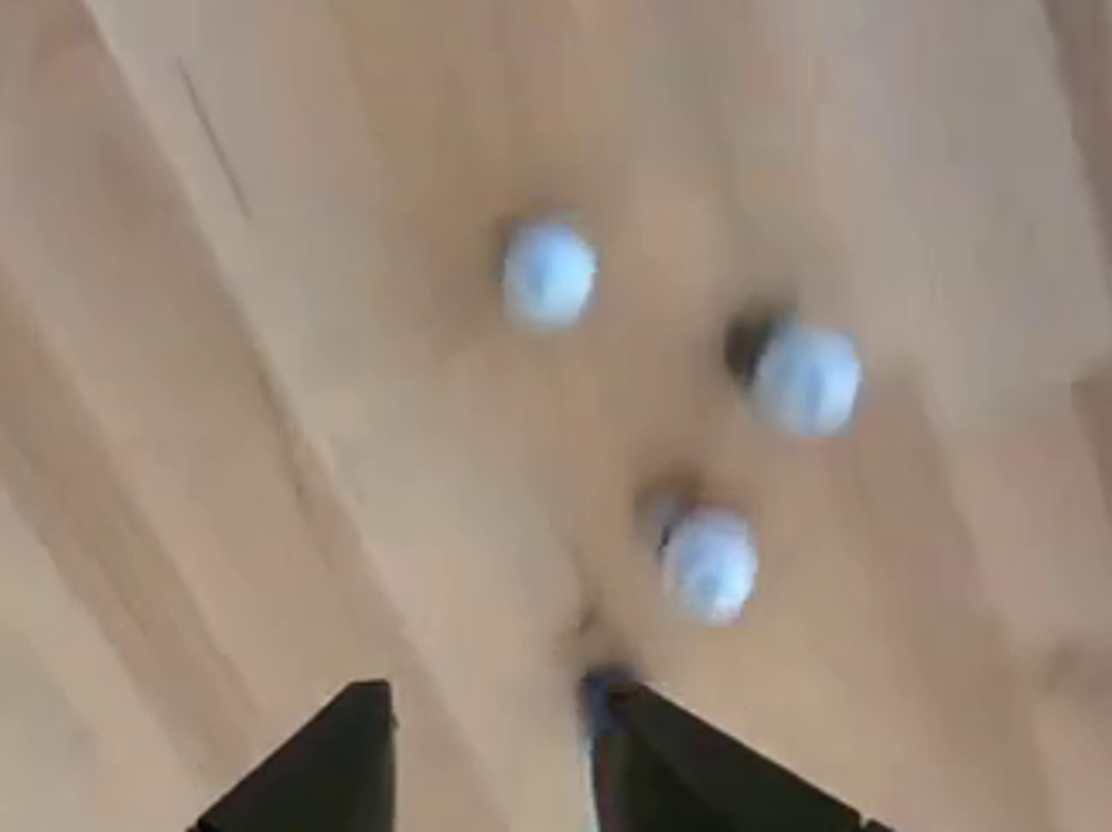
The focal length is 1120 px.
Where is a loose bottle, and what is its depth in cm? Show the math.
Pixel: (707, 560)
Edges: (660, 559), (758, 559)
Apparent span = 758 − 660 = 98 px
Real span ≈ 2.0 cm
Distance = focal length × real span ÷ apparent span = 1120 × 2.0 ÷ 98 = 22.9 cm
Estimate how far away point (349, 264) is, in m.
0.245
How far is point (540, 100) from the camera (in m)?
0.233
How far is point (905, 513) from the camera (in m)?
0.264
